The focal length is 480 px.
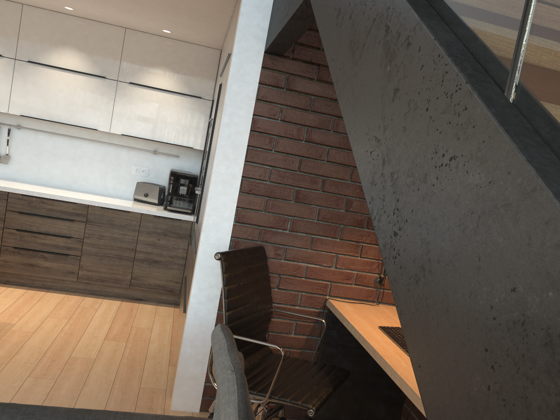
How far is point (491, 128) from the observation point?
492 millimetres

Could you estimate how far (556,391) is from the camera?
359 mm

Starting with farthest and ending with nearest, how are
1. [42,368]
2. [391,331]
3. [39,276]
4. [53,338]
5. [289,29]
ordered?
1. [39,276]
2. [53,338]
3. [42,368]
4. [391,331]
5. [289,29]

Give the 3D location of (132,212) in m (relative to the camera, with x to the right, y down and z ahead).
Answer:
(-1.30, 0.02, 4.28)

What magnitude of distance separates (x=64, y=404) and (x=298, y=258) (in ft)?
4.77

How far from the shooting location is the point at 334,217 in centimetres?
272

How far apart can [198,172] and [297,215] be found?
2.45 metres

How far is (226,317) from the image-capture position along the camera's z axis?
7.18 ft

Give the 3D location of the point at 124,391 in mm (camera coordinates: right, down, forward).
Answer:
(-892, 1044, 2792)

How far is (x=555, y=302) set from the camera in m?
0.37

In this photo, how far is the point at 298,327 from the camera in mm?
2762

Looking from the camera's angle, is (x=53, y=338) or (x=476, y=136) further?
(x=53, y=338)

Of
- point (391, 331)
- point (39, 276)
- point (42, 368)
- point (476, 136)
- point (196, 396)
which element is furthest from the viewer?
point (39, 276)

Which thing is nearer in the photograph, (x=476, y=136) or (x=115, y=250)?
(x=476, y=136)

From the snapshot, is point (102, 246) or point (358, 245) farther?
point (102, 246)

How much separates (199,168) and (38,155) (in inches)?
59.9

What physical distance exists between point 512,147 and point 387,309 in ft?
7.93

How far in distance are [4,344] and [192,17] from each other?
259 cm

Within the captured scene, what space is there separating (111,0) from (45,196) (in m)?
1.71

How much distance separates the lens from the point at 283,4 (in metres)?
2.14

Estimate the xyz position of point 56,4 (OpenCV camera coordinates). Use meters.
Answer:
(-1.83, -1.68, 3.96)

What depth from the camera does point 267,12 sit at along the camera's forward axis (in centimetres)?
252

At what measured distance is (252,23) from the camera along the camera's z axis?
252cm
